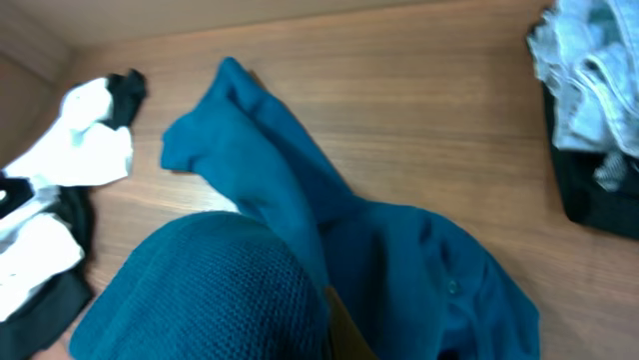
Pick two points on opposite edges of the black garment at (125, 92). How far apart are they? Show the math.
True size ≈ 10.8 cm
Opposite edges: (122, 125), (128, 74)
Apparent size = sqrt((128 - 122)^2 + (125 - 74)^2) = 51 px
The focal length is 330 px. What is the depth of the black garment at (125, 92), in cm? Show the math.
Distance = focal length * true size / apparent size = 330 * 10.8 / 51 = 69.9 cm
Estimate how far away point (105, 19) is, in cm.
71.6
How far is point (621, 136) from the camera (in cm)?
26.2
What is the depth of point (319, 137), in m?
0.468
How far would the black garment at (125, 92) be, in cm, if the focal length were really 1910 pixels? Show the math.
Distance = focal length * true size / apparent size = 1910 * 10.8 / 51 = 404.5 cm
